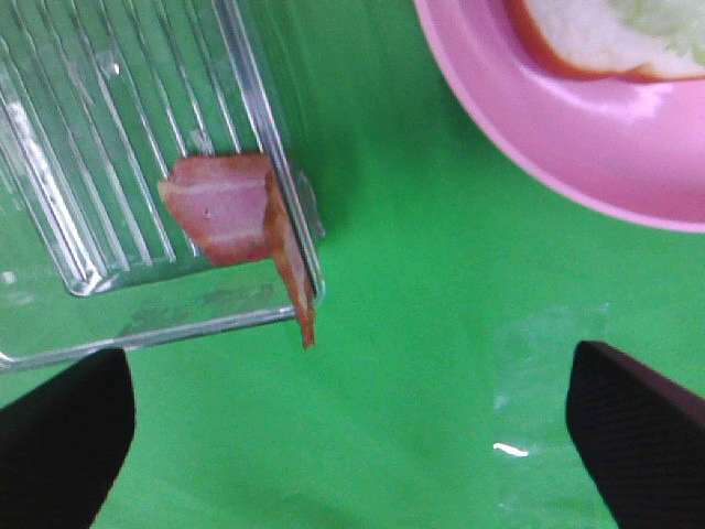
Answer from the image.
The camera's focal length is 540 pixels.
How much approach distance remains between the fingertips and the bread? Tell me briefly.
Approx. 8.6cm.
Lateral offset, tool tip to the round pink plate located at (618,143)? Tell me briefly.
Something like 9.9cm to the right.
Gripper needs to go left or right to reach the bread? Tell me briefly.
Looks like right.
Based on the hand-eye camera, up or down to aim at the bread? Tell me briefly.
Up, in the image.
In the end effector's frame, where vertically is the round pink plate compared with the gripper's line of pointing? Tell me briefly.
3.4cm up in the wrist view.
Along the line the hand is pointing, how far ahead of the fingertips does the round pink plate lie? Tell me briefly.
About 9.6cm, forward only.
